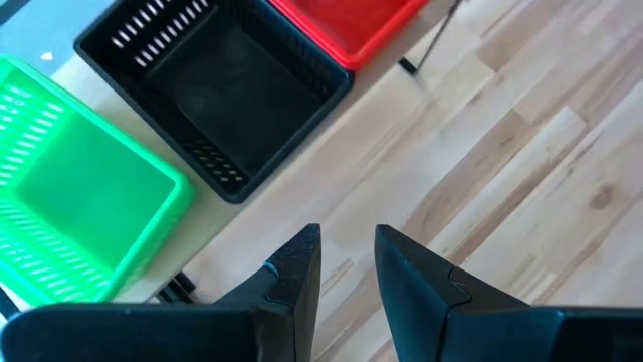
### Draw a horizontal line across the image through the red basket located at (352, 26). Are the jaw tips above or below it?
Below

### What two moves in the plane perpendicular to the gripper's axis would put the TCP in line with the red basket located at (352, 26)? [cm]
1.2 centimetres right; 8.5 centimetres up

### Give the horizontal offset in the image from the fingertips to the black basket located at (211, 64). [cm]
10.5 centimetres left

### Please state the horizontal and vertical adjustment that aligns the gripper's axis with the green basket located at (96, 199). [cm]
19.1 centimetres left; 4.4 centimetres down

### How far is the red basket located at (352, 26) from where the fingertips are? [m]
Around 0.212 metres

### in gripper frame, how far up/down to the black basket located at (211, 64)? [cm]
5.6 centimetres up

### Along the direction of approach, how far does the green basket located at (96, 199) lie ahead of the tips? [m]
Around 0.140 metres

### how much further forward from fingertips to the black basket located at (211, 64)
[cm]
Around 19.1 centimetres

